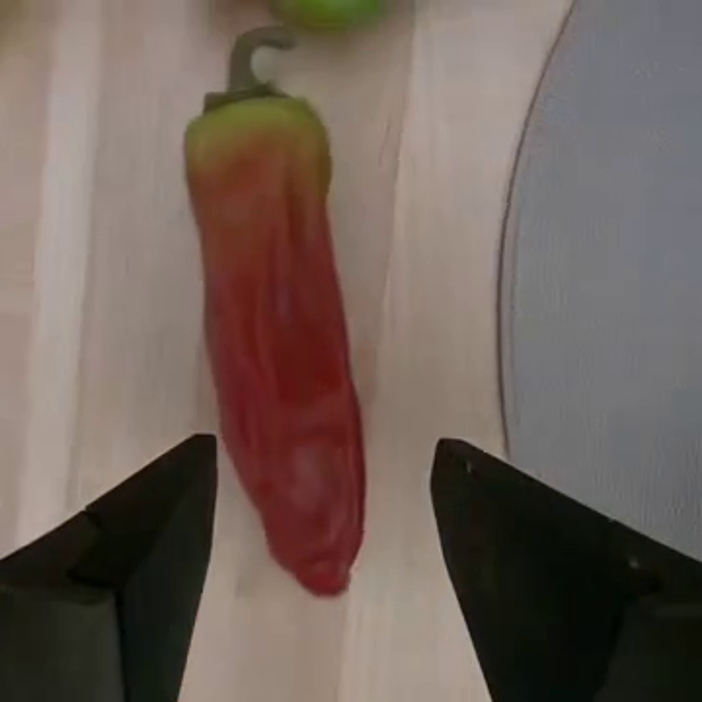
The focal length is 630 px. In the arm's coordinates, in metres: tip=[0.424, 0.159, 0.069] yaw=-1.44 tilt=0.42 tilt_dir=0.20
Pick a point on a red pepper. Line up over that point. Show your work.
Red pepper: at (275, 340)
Going straight down, the gripper lands at: (320, 445)
Offset right in the image ≈ -0.010 m
Offset up in the image ≈ 0.025 m
Image right, in the arm's axes = (cos(yaw), sin(yaw)) = (cos(-1.44), sin(-1.44)) = (0.130, -0.991)
Image up, in the arm's axes = (-sin(yaw), cos(yaw)) = (0.991, 0.130)
Move = offset right × image right + offset up × image up = -0.010 × (0.130, -0.991) + 0.025 × (0.991, 0.130) = (0.023, 0.013) m
New position = tip + move = (0.424, 0.159) + (0.023, 0.013) = (0.447, 0.172) m
Length of the move = √(0.023² + 0.013²) = 0.026 m
Lined up already (within 0.02 m)? 0.026 ≥ 0.02, so no
